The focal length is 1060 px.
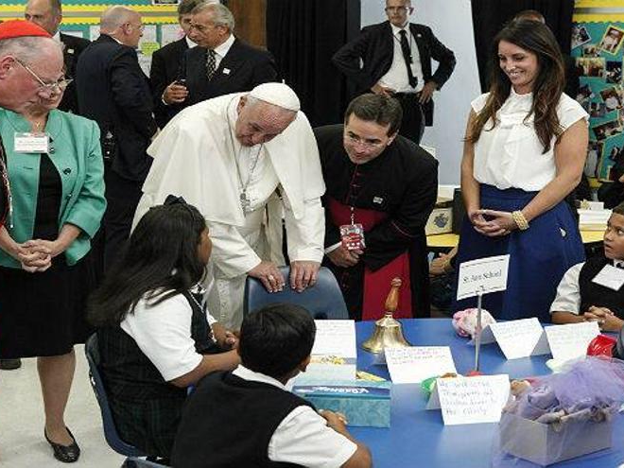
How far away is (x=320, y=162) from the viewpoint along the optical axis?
4558 millimetres

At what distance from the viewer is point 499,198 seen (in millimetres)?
4481

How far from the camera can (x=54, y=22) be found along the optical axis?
6554mm

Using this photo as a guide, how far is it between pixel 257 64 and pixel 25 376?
7.84 feet

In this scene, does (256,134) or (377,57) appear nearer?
(256,134)

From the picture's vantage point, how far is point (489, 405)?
115 inches

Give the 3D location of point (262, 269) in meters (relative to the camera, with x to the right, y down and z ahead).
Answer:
(-0.19, 0.14, 4.03)

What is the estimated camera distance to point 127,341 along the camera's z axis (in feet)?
10.4

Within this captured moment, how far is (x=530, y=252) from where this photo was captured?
447cm

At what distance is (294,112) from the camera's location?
4027 millimetres

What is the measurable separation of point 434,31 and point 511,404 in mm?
7278

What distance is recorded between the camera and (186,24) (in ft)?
22.1

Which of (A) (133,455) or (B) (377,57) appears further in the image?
(B) (377,57)

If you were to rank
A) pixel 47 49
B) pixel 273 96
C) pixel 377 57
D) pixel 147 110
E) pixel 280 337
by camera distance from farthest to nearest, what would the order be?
pixel 377 57
pixel 147 110
pixel 273 96
pixel 47 49
pixel 280 337

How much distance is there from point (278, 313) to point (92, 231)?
1698mm

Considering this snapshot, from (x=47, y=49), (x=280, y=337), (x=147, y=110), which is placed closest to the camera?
(x=280, y=337)

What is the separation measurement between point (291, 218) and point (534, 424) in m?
1.97

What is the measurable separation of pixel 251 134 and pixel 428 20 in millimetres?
5785

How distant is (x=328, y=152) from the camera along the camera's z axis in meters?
4.58

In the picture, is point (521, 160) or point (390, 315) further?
point (521, 160)

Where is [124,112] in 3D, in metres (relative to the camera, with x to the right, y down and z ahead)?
(-1.15, -0.75, 6.43)

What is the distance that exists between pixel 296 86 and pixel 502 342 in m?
6.18

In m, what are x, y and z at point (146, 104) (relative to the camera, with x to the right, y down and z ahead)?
(-1.01, -0.79, 6.40)
